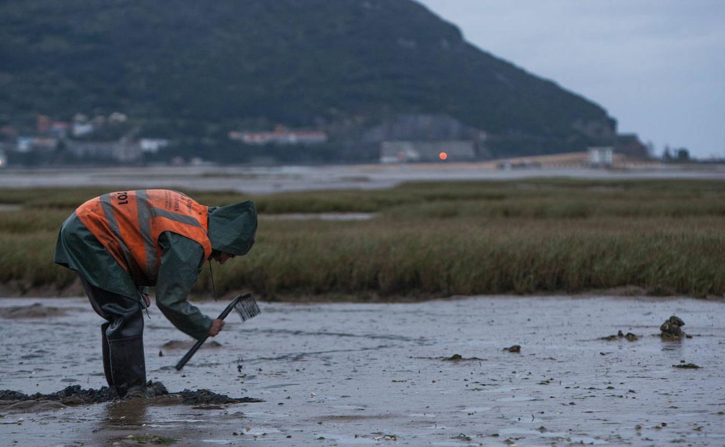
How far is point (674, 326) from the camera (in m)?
18.369
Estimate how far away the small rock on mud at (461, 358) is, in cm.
1696.2
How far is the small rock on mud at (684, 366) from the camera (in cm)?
1546.7
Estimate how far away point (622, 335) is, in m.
18.561
